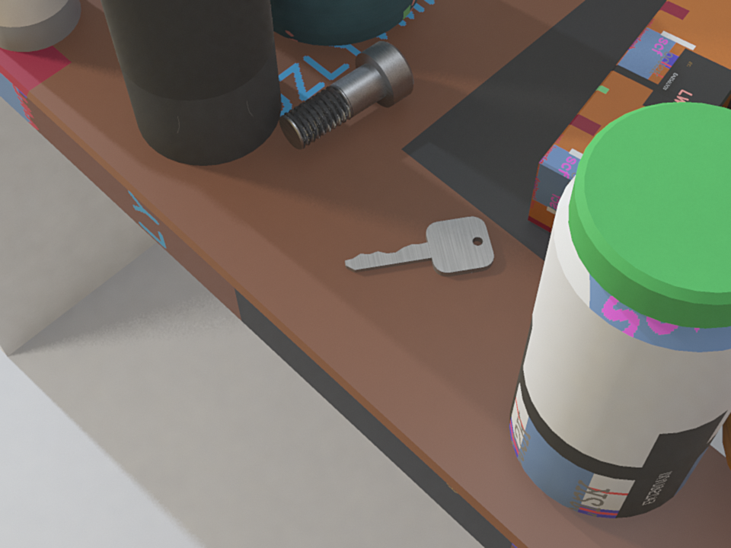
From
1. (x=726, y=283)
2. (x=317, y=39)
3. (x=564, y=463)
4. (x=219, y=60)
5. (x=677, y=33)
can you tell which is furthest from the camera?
(x=317, y=39)

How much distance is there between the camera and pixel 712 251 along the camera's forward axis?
25.6 centimetres

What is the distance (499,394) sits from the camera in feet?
1.294

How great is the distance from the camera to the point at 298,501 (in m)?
1.090

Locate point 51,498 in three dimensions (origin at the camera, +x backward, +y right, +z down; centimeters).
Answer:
(-109.5, -30.6, 21.8)

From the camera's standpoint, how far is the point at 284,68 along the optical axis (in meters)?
0.474

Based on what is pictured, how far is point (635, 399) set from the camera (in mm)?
290

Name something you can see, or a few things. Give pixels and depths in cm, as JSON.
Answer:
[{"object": "bolt", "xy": [351, 94], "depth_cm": 44.2}, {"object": "key", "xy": [439, 249], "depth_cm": 42.2}]

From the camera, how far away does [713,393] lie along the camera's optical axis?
0.288 meters

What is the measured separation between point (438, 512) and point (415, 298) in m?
0.705

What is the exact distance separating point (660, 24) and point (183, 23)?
0.601 ft

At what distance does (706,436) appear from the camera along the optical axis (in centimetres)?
32.0

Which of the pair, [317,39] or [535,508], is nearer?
[535,508]

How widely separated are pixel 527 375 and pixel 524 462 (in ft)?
0.149

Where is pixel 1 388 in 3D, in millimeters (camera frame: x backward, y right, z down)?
(-1157, -374, 118)

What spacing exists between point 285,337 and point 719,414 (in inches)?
6.51

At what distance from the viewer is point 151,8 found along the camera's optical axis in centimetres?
37.5

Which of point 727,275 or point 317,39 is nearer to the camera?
point 727,275
